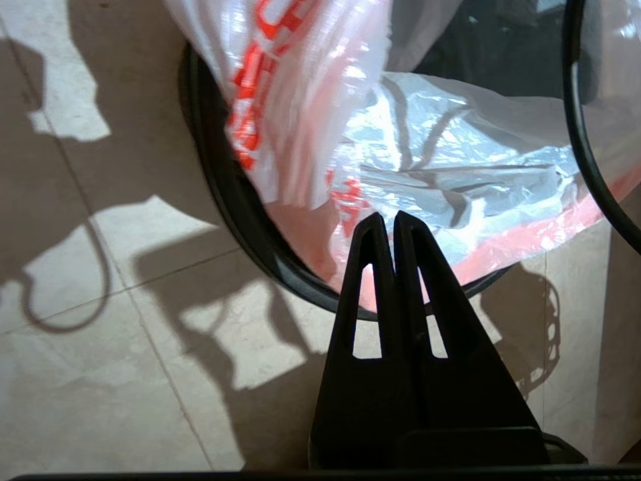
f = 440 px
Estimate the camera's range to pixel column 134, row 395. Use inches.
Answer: Somewhere near 19.5 in.
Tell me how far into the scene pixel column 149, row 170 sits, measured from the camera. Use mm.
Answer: Depth: 433 mm.
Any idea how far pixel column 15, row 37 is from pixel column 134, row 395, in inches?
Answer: Roughly 14.2 in.
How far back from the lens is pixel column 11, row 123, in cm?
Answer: 38.2 cm.
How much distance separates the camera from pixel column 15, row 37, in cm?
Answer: Pixel column 15, row 37 sits about 36.6 cm away.
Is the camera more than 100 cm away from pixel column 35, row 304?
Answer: no
